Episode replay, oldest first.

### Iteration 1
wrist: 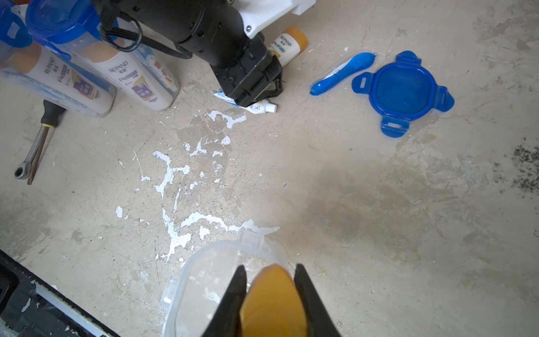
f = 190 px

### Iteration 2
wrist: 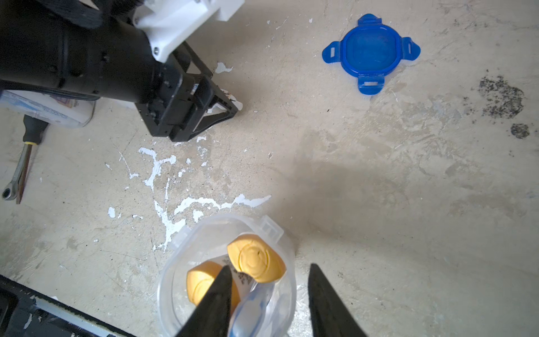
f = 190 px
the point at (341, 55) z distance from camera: 28 centimetres.
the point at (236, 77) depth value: 31 centimetres.
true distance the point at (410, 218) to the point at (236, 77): 31 centimetres.
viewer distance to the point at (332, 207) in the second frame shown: 24 centimetres.
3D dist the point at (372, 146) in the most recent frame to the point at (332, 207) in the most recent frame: 9 centimetres.
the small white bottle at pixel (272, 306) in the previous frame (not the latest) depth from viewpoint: 7 centimetres.
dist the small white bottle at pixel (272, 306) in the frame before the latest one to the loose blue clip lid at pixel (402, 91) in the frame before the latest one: 31 centimetres.
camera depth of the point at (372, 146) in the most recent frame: 25 centimetres.
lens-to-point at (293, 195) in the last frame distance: 25 centimetres.
